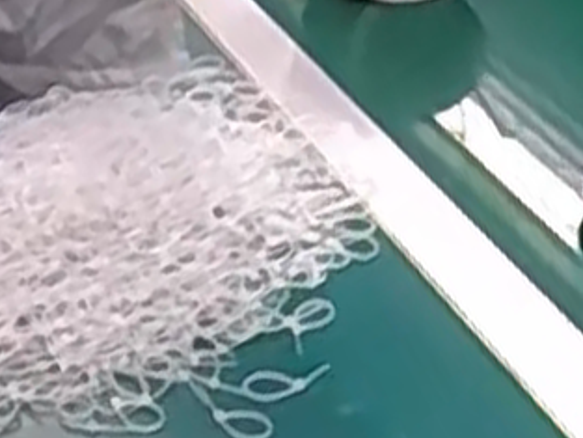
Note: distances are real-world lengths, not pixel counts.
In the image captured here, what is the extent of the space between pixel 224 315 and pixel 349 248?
0.077 metres

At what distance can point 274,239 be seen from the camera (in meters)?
0.680

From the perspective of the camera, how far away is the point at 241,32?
158.0cm

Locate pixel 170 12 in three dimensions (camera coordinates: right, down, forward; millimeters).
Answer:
(-69, -117, 811)

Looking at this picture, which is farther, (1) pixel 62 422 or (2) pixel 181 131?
(2) pixel 181 131

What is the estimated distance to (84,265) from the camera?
65.8 cm

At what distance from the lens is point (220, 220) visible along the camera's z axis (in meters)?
0.686

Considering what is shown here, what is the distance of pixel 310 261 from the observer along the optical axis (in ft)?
2.201

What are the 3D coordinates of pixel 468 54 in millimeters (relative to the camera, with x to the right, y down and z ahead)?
(111, -103, 922)

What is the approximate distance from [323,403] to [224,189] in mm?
143

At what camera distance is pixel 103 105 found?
0.773 metres

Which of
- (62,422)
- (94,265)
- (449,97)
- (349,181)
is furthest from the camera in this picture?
(449,97)

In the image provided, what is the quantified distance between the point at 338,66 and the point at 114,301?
298 mm

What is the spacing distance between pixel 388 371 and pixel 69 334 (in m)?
0.140

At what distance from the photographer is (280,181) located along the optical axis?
716 mm

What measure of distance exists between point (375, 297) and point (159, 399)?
0.114m

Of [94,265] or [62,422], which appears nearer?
[62,422]

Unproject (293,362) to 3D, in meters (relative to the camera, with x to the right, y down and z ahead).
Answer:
(0.001, 0.062, 0.620)

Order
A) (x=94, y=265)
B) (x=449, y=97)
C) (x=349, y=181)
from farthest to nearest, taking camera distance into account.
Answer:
(x=449, y=97), (x=349, y=181), (x=94, y=265)

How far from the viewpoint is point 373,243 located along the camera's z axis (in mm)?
690

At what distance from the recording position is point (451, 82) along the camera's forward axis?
0.923 m

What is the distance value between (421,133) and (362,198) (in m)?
0.203
